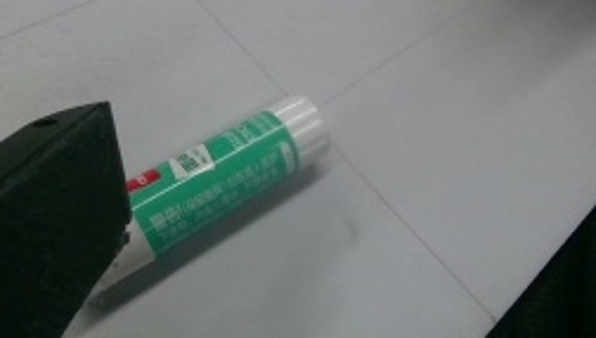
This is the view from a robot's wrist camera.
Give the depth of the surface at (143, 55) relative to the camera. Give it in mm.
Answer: Around 208 millimeters.
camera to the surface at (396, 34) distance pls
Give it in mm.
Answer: Around 236 millimeters.
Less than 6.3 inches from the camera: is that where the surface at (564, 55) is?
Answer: Nope.
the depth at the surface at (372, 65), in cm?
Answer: Around 22.5 centimeters.
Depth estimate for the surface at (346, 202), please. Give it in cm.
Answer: Around 19.3 centimeters.
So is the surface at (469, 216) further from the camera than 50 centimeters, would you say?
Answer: Nope.
